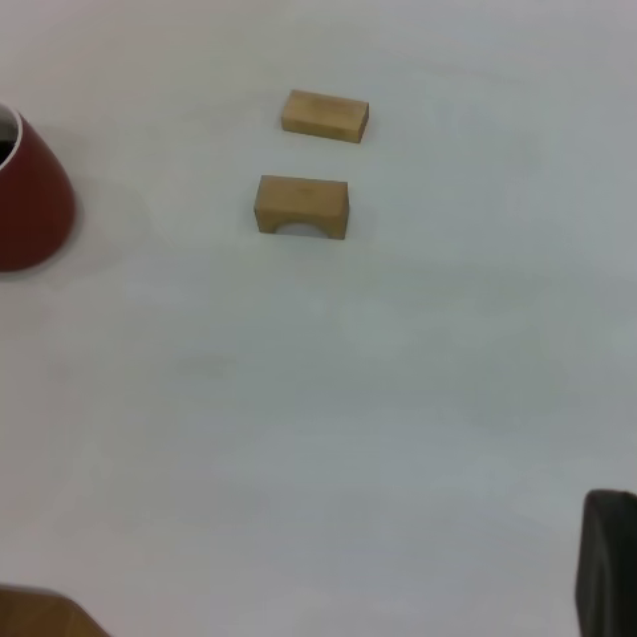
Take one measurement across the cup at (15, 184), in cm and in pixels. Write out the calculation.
Physical size ≈ 11.0 cm
Opposite edges: (15, 112), (15, 271)
Apparent size = 271 - 112 = 159 px
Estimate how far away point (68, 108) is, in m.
0.652
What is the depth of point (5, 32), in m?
0.693
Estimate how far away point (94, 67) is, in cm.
67.4
